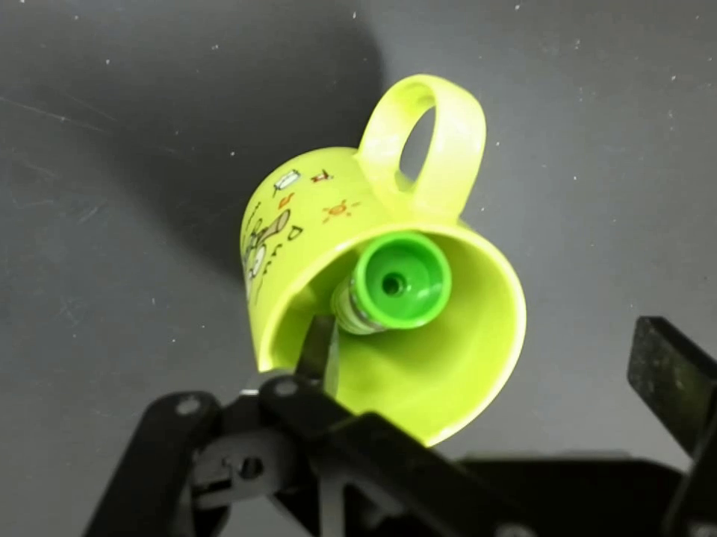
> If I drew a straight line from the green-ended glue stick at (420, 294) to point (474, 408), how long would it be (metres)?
about 0.053 metres
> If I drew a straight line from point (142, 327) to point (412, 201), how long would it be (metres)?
about 0.146 metres
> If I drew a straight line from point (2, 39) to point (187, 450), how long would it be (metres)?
about 0.170 metres
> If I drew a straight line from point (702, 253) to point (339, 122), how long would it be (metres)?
about 0.236 metres
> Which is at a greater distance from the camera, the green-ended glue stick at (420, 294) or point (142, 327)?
point (142, 327)
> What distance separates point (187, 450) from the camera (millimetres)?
about 95 millimetres
